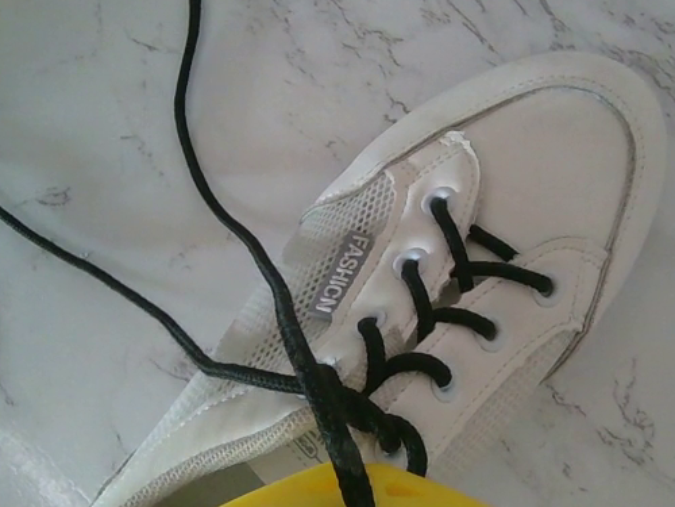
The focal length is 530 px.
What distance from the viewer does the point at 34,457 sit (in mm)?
189

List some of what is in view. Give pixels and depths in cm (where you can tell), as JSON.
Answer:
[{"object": "lace strand", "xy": [347, 457]}, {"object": "white sneaker", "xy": [533, 158], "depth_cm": 14.7}]

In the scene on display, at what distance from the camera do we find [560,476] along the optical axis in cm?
17.0

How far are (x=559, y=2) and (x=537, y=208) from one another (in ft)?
0.37

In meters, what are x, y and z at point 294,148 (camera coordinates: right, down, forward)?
(-0.016, -0.040, 0.206)

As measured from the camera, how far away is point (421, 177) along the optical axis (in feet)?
0.48

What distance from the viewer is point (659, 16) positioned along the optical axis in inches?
7.98

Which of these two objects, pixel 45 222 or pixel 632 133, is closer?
pixel 632 133

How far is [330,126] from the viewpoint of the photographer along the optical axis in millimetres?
206

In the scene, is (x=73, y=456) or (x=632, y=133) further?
(x=73, y=456)

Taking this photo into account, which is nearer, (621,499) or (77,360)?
(621,499)

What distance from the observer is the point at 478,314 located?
12.3cm

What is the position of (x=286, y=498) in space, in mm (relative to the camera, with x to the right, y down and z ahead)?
(-7, 35, 74)

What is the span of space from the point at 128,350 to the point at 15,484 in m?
0.06

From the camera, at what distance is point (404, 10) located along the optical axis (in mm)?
214

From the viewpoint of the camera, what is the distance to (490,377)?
0.12 m

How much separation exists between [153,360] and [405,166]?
0.376 feet

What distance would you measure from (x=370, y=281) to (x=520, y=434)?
86 mm
